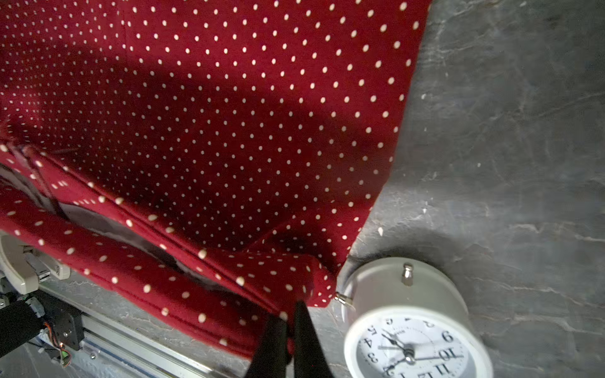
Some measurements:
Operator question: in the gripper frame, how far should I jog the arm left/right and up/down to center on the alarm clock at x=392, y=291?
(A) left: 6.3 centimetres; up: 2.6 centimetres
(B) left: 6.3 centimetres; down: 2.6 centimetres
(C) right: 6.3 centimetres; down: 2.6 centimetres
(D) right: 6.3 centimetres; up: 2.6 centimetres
(C)
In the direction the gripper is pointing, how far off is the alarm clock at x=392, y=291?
3.1 centimetres.
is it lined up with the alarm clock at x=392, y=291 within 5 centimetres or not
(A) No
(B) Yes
(A)
